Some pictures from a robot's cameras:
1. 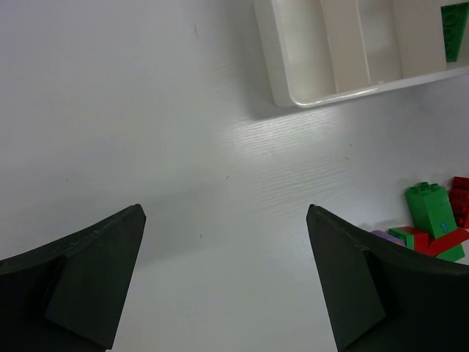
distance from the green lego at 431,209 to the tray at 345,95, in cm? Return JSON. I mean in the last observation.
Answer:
{"value_cm": 20.3}
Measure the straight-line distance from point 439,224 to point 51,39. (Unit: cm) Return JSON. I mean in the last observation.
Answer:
{"value_cm": 48.2}
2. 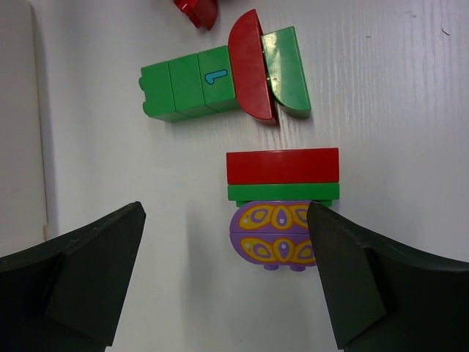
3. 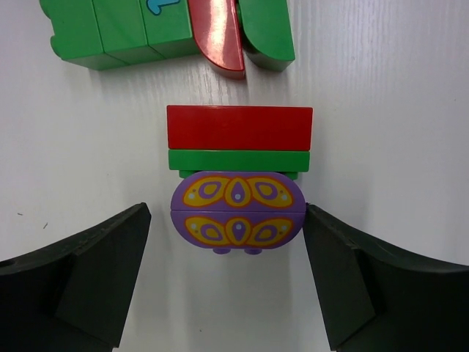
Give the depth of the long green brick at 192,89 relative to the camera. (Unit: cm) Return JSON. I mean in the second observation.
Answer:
{"value_cm": 17.3}
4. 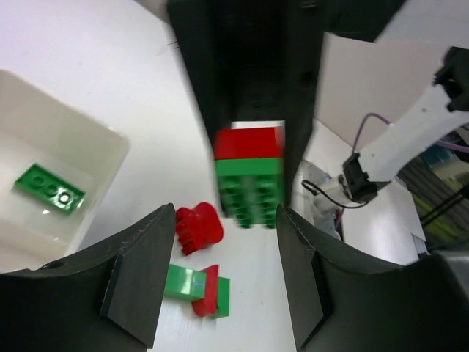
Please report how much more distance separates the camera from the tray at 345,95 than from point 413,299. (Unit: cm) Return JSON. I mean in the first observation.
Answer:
{"value_cm": 18.3}
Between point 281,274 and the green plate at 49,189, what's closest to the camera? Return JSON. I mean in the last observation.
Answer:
{"value": "green plate at 49,189"}
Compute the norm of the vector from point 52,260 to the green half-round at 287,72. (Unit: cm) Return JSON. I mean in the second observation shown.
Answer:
{"value_cm": 13.9}
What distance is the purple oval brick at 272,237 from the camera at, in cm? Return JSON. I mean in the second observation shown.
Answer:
{"value_cm": 16.7}
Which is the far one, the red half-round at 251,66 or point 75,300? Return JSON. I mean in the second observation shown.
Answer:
{"value": "red half-round at 251,66"}
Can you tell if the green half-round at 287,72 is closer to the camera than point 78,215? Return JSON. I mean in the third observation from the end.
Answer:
{"value": true}
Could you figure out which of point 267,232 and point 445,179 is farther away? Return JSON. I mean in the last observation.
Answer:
{"value": "point 445,179"}
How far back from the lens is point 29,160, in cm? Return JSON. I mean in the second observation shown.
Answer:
{"value_cm": 22.2}
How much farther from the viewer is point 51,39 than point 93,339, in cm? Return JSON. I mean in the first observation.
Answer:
{"value_cm": 19.1}
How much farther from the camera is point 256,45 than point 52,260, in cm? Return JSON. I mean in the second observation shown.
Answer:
{"value_cm": 8.2}
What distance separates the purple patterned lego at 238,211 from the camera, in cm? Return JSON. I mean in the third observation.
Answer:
{"value_cm": 12.6}
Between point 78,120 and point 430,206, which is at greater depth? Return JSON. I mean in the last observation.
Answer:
{"value": "point 430,206"}
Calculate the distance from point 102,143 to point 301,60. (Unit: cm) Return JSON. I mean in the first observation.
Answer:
{"value_cm": 23.9}
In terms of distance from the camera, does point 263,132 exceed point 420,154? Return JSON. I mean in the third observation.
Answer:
{"value": false}
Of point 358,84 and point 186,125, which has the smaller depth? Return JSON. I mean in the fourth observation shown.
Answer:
{"value": "point 186,125"}
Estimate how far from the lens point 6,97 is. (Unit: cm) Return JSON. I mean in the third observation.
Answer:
{"value_cm": 15.4}
